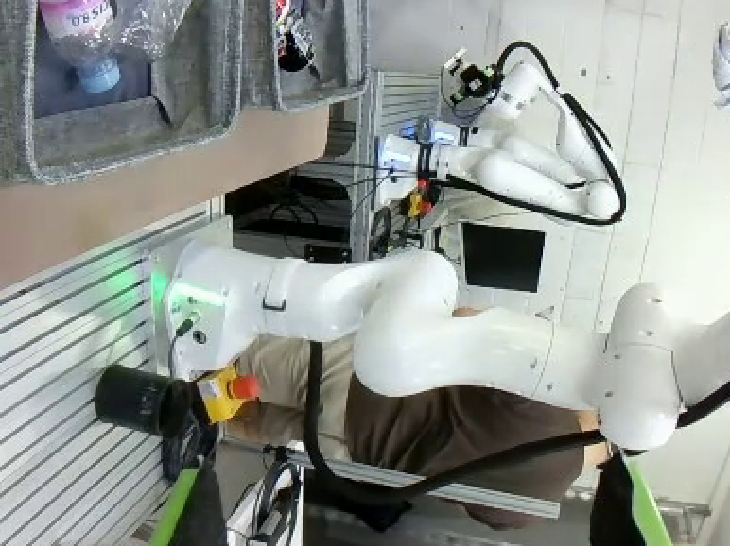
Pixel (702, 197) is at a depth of 3.29 m.
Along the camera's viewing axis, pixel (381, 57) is 3.56 m out.
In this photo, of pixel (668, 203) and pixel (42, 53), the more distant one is pixel (668, 203).
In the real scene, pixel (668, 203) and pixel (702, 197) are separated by 0.19 m, point to point.
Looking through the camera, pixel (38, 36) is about 0.44 m away.
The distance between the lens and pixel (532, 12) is 3.27 m.
